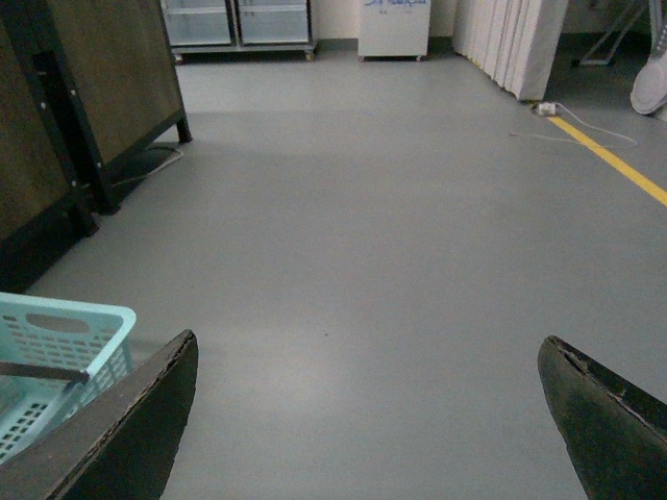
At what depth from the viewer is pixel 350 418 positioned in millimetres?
683

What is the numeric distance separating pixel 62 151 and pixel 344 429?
0.993 m

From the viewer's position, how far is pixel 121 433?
2.70 inches

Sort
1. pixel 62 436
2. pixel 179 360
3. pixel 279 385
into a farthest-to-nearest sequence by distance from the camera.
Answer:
pixel 279 385, pixel 179 360, pixel 62 436

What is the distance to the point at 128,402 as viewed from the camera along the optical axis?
73mm

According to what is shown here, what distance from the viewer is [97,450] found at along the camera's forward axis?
63 mm

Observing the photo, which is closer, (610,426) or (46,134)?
(610,426)

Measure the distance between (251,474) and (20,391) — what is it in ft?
1.395

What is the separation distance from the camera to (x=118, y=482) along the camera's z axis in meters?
0.069

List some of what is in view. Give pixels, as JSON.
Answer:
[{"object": "white curtain", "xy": [516, 43]}]

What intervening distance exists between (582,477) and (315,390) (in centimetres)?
67.3

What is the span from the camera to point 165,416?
82 mm

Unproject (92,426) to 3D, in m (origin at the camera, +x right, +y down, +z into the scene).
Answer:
(-0.040, 0.028, 0.067)

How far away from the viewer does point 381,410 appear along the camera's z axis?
2.267 ft

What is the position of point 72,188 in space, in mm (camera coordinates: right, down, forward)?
(-708, -181, 1114)

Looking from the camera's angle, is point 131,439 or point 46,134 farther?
point 46,134

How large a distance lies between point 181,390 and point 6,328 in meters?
0.750

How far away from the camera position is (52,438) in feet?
0.215
